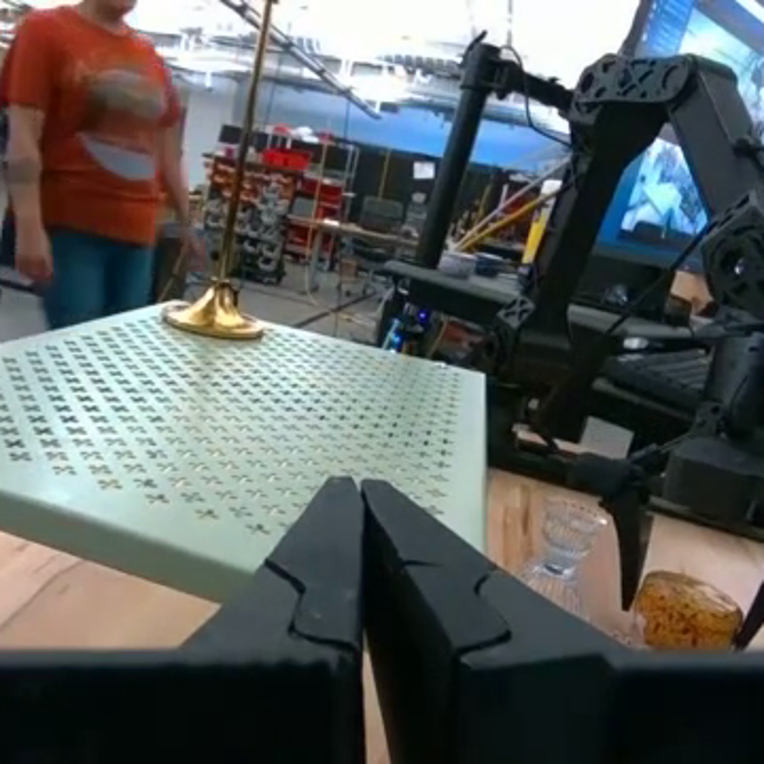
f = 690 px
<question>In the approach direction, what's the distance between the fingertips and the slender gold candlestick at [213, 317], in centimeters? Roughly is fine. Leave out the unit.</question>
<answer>32</answer>
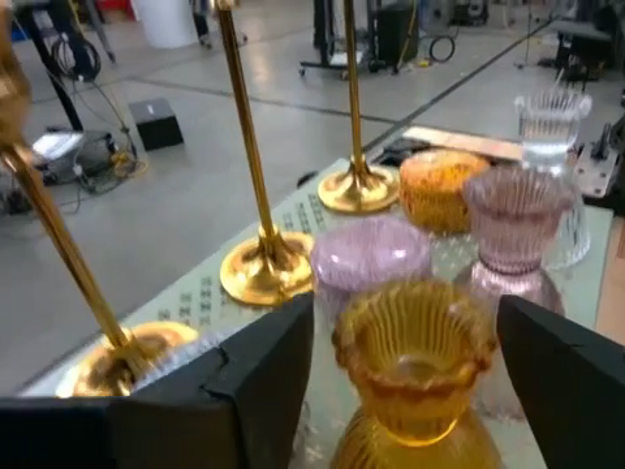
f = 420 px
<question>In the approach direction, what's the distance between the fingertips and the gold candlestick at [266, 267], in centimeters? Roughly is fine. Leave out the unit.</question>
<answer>12</answer>
